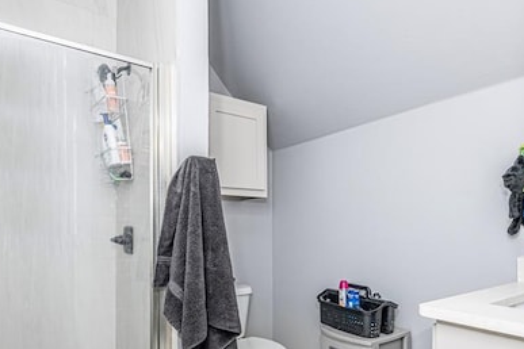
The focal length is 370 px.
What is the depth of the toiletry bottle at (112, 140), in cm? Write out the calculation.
Endpoints: (109, 114), (109, 167)
Physical size ≈ 20.0 cm
Size in the image = 167 - 114 = 53 px
Depth = focal length * physical size / size in the image = 370 * 20.0 / 53 = 139.6 cm
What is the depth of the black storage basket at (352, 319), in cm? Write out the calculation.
Endpoints: (317, 303), (395, 315)
Physical size ≈ 38.9 cm
Size in the image = sqrt((395 - 317)^2 + (315 - 303)^2) = 79 px
Depth = focal length * physical size / size in the image = 370 * 38.9 / 79 = 182.2 cm
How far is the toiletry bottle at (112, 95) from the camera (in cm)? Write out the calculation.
Endpoints: (109, 72), (114, 112)
Physical size ≈ 15.5 cm
Size in the image = sqrt((114 - 109)^2 + (112 - 72)^2) = 40 px
Depth = focal length * physical size / size in the image = 370 * 15.5 / 40 = 143.4 cm
